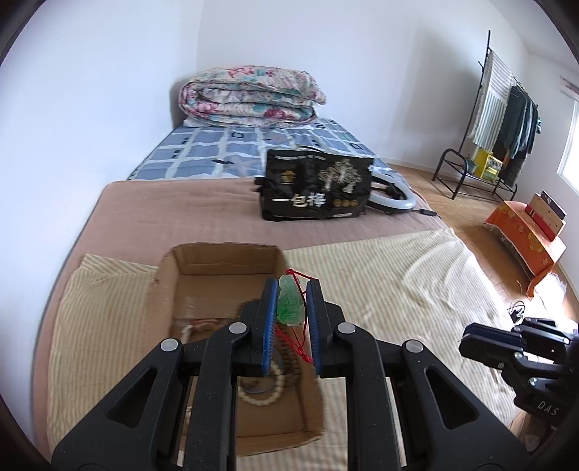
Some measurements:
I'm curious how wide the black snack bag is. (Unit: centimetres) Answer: Roughly 14.4 cm.
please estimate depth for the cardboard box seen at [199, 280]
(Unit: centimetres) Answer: I'd estimate 31.5 cm.
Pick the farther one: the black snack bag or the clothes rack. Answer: That would be the clothes rack.
